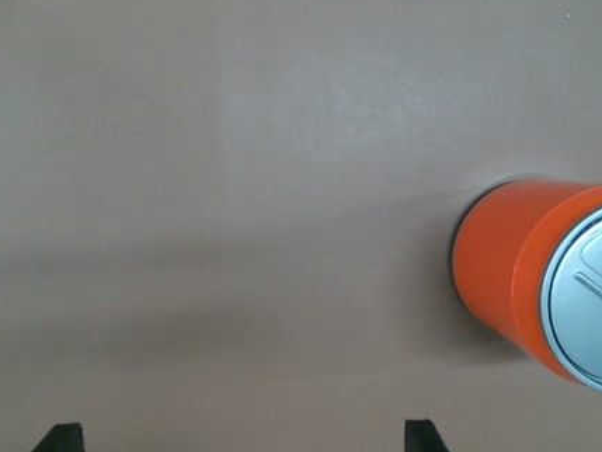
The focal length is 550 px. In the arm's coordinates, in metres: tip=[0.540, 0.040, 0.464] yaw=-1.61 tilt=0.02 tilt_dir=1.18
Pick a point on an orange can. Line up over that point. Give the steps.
Orange can: at (597, 277)
Where the gripper would land: (277, 239)
Error right in the image: about 0.259 m
Error up in the image: about -0.010 m
Image right, in the arm's axes = (cos(yaw), sin(yaw)) = (cos(-1.61), sin(-1.61)) = (-0.039, -0.999)
Image up, in the arm's axes = (-sin(yaw), cos(yaw)) = (0.999, -0.039)
Move = error right * image right + error up * image up = 0.259 * (-0.039, -0.999) + (-0.010) * (0.999, -0.039) = (-0.020, -0.258) m
Goal = tip + move = (0.540, 0.040) + (-0.020, -0.258) = (0.520, -0.218) m
Distance to move = sqrt((-0.020)^2 + (-0.258)^2) = 0.259 m
Lined up already (within 0.02 m)? 0.259 >= 0.02, so no
